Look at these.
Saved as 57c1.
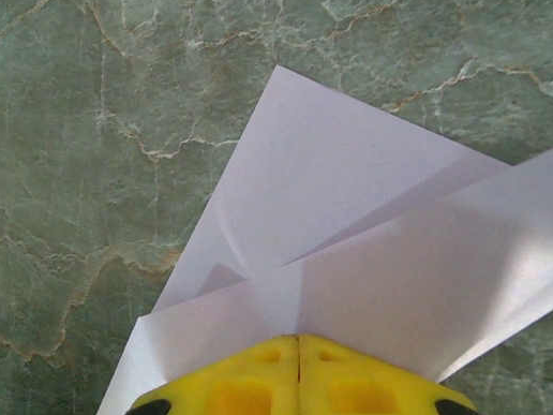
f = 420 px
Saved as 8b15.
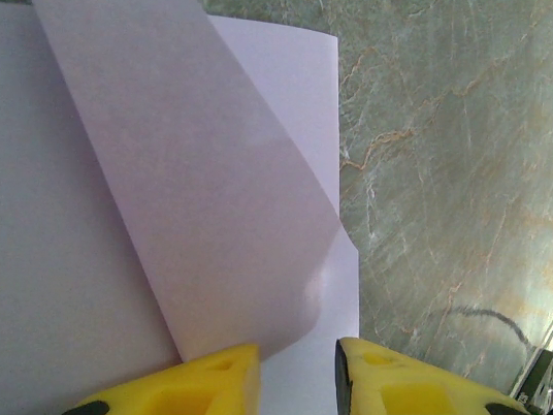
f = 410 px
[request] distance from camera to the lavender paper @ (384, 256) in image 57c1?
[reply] 0.084 m
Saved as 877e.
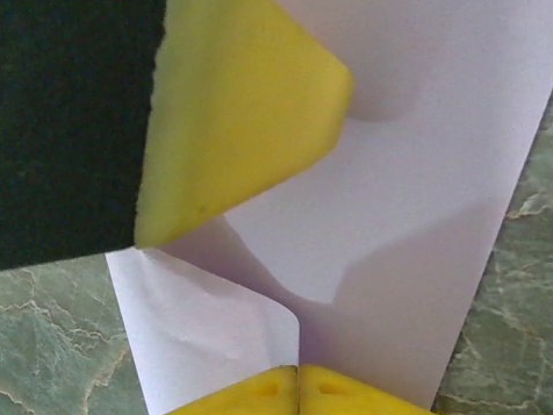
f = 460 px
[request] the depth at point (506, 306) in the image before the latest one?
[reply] 0.258 m
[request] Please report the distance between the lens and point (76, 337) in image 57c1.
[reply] 0.135 m
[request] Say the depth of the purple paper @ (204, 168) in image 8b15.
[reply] 0.079 m
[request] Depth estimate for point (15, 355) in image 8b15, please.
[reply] 0.063 m
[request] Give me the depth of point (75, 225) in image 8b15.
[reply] 0.066 m
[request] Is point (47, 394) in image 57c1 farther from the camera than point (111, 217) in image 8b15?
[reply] yes
